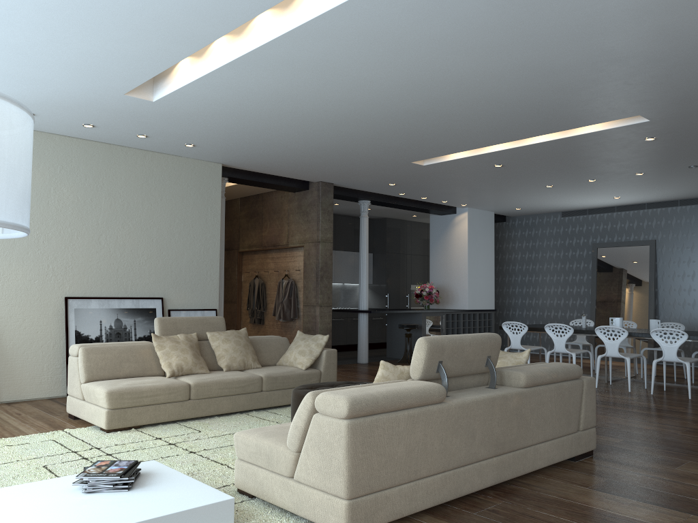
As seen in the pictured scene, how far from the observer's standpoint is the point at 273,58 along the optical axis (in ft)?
15.3

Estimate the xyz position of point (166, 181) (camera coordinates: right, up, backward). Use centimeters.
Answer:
(-235, 103, -781)

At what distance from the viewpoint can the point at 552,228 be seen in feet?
41.9

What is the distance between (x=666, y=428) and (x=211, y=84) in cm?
513

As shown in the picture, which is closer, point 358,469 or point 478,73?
point 358,469

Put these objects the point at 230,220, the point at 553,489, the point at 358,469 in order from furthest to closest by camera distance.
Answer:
the point at 230,220, the point at 553,489, the point at 358,469

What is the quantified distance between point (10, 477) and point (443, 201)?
8.97 meters

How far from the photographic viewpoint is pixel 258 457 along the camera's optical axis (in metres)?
3.38

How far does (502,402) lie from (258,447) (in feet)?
4.94

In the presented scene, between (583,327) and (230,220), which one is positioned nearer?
(583,327)

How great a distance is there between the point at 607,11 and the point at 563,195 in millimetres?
7206

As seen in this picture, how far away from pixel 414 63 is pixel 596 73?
150 cm

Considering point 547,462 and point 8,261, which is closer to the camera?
point 547,462

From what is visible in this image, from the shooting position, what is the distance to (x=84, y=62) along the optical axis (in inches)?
187

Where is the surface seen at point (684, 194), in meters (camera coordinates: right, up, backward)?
(5.77, 1.16, -10.42)

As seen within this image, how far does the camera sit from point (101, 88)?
211 inches

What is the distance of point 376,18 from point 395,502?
2954 millimetres

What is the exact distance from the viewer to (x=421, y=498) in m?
3.19

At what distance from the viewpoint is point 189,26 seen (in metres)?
4.11

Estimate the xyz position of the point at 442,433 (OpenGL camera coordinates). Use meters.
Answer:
(0.52, -0.95, -3.33)

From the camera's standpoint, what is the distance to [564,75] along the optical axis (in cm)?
492

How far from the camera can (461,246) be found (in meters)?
12.3

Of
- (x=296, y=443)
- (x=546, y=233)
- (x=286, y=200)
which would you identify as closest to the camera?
(x=296, y=443)
